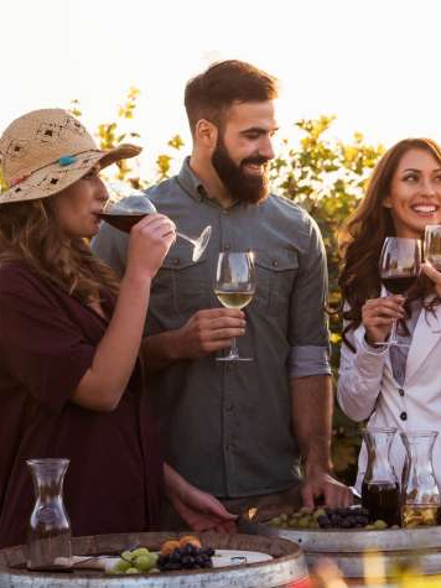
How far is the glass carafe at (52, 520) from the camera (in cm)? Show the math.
Opposite edges: (50, 457), (49, 568)
Actual size ≈ 26.5 cm
Size in the image = √((50 - 49)² + (568 - 457)²) = 111 px
Focal length ≈ 1220 px
Depth = focal length × actual size / size in the image = 1220 × 26.5 / 111 = 291.3 cm
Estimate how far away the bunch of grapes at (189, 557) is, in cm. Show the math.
Opposite edges: (157, 558), (214, 554)
Actual size ≈ 12.7 cm
Size in the image = √((214 - 157)² + (558 - 554)²) = 57 px
Depth = focal length × actual size / size in the image = 1220 × 12.7 / 57 = 271.8 cm
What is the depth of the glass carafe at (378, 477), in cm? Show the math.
Opposite edges: (384, 428), (387, 526)
Actual size ≈ 26.4 cm
Size in the image = √((387 - 384)² + (526 - 428)²) = 98 px
Depth = focal length × actual size / size in the image = 1220 × 26.4 / 98 = 328.7 cm
